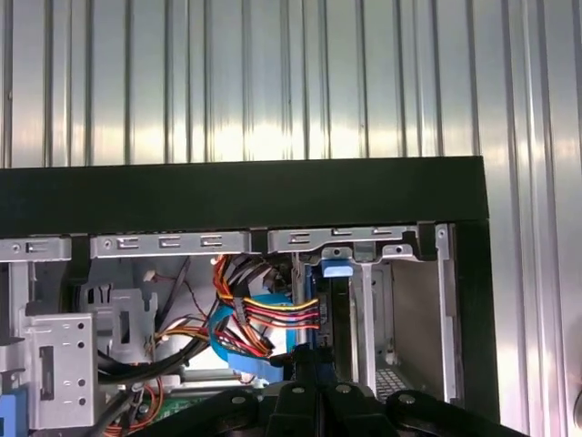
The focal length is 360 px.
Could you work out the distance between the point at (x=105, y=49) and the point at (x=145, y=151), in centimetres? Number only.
11.2
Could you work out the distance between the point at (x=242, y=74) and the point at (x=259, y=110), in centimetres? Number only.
4.2
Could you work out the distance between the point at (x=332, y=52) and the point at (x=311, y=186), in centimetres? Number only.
24.6
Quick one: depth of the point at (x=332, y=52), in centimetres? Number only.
37.6
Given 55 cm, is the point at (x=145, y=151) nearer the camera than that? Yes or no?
yes
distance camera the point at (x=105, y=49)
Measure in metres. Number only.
0.362
